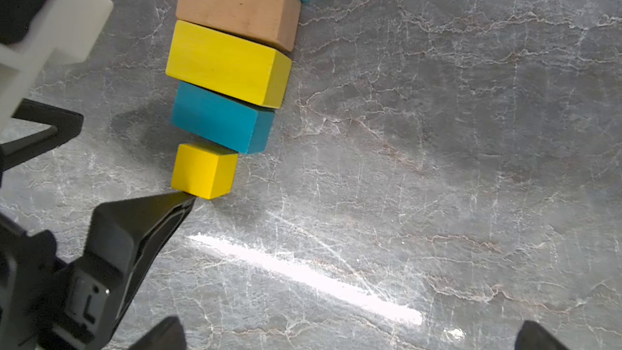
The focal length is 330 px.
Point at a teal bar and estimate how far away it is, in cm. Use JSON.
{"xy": [222, 116], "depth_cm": 18.5}
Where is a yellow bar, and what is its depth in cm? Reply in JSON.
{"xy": [228, 64], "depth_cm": 18.0}
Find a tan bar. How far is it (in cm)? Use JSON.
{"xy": [238, 3], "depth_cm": 17.8}
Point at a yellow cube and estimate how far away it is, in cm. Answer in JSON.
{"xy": [204, 171], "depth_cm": 18.8}
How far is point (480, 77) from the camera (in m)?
0.191
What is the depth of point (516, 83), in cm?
18.9
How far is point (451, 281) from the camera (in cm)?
20.0
